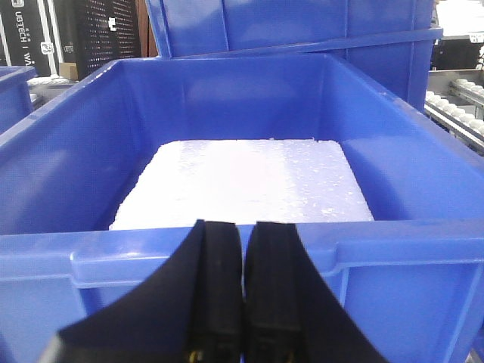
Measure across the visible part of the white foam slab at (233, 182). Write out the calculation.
Physical span ≈ 24.9 cm
Edge pixels: (135, 186), (354, 178)
Span in pixels = √((354 - 135)² + (186 - 178)²) = 219 px
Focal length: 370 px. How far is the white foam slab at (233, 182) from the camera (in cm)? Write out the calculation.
Distance from the camera = focal length · physical span / span in pixels = 370 · 24.9 / 219 = 42.1 cm
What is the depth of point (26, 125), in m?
0.33
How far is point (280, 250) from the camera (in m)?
0.10
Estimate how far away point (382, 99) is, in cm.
36.7
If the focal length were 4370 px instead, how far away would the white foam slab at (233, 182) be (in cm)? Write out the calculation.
Distance from the camera = focal length · physical span / span in pixels = 4370 · 24.9 / 219 = 496.9 cm
